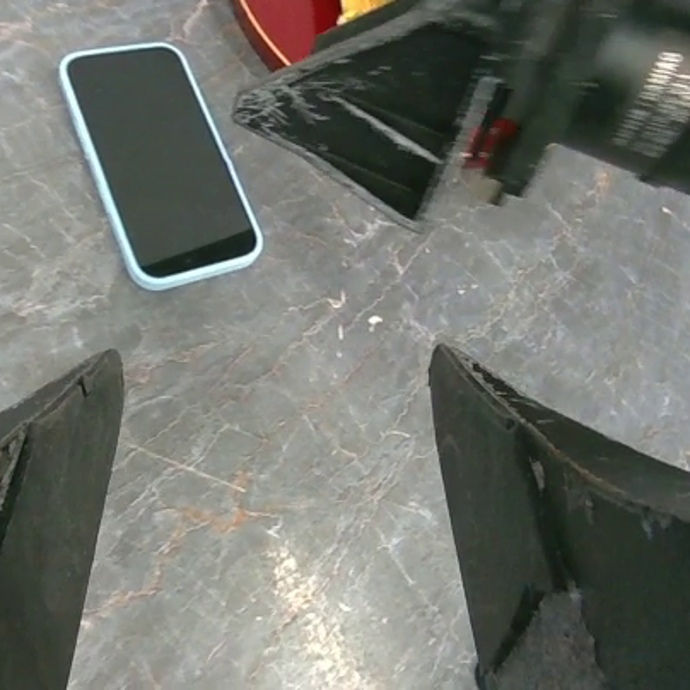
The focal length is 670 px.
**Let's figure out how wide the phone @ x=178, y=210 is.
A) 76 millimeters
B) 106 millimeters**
A) 76 millimeters

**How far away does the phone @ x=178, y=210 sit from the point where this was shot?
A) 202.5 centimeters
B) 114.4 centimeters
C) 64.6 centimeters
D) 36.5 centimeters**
D) 36.5 centimeters

